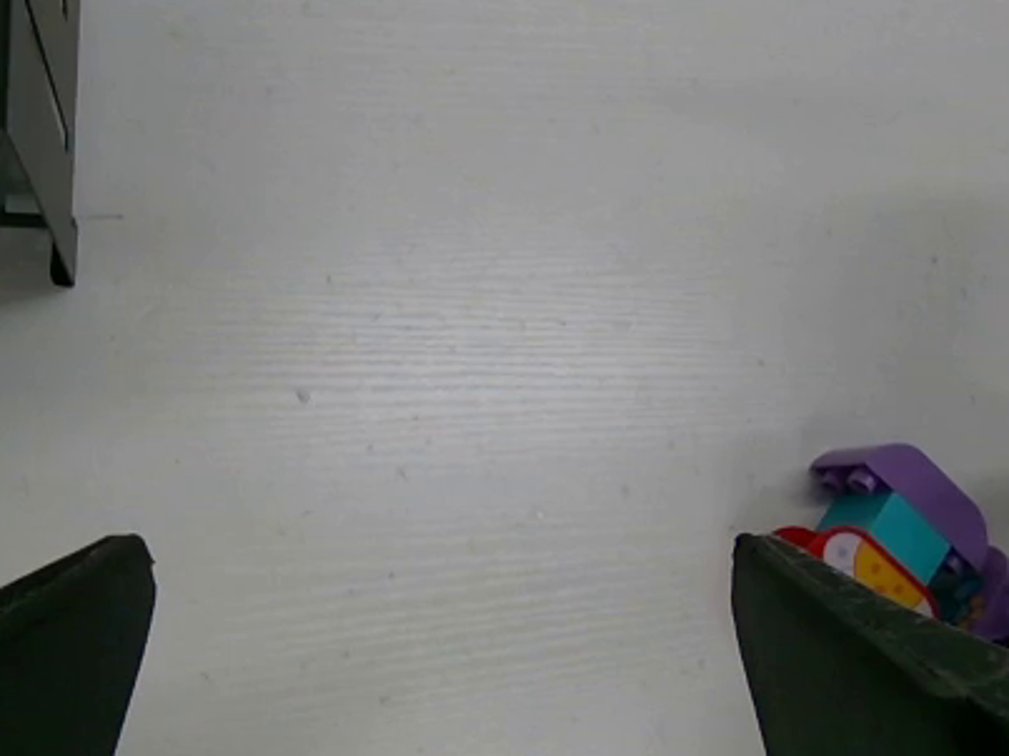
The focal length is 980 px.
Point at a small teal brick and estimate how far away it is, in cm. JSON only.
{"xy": [885, 516], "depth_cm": 34.6}
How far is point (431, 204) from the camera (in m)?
0.34
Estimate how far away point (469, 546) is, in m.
0.33
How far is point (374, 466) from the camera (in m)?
0.33
